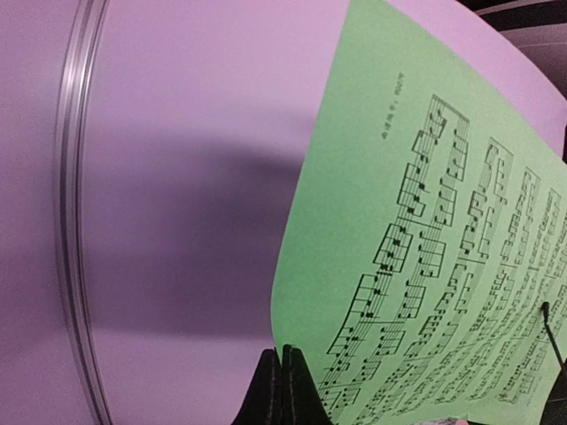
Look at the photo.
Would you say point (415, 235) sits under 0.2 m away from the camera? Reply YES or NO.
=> YES.
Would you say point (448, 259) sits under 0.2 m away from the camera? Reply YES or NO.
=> YES.
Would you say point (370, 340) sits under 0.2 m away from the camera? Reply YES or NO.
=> YES.
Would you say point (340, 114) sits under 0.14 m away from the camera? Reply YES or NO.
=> YES.
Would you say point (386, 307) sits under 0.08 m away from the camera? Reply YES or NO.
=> NO.
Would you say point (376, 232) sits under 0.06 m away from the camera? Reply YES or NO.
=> NO.
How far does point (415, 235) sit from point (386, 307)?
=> Approximately 0.030 m.
